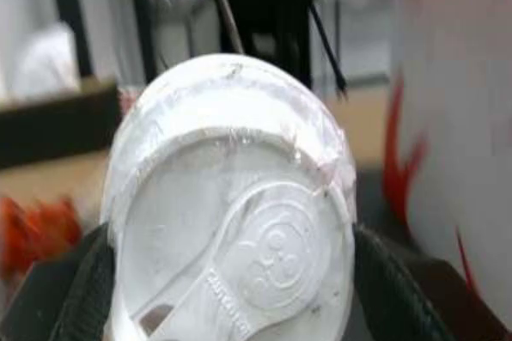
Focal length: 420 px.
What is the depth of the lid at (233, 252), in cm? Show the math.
True size ≈ 6.7 cm
Edge pixels: (114, 260), (353, 246)
Size in pixels = sqrt((353 - 114)^2 + (260 - 246)^2) = 239 px
Depth = focal length * true size / size in pixels = 420 * 6.7 / 239 = 11.8 cm
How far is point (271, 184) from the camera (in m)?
0.111
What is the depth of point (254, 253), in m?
0.115
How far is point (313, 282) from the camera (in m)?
0.118
